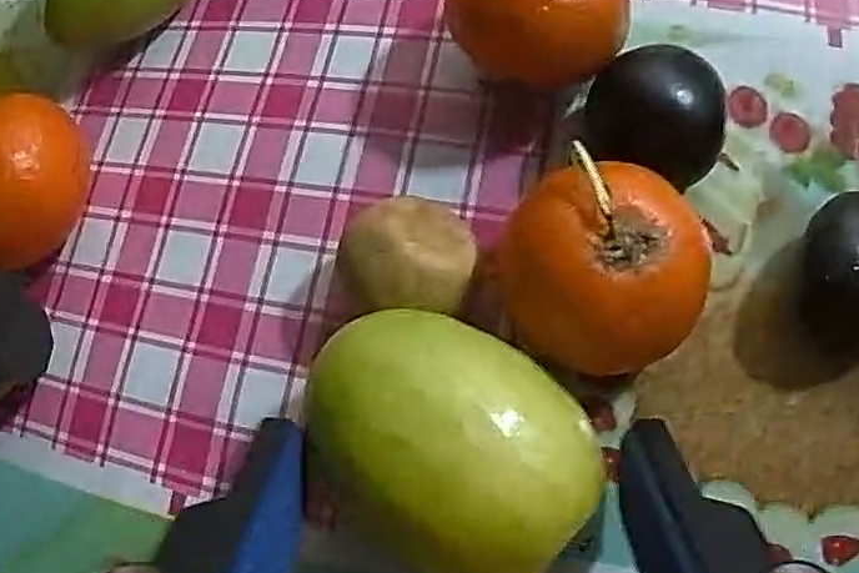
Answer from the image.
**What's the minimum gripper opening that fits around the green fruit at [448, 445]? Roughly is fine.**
roughly 48mm

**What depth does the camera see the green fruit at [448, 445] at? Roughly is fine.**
roughly 106mm

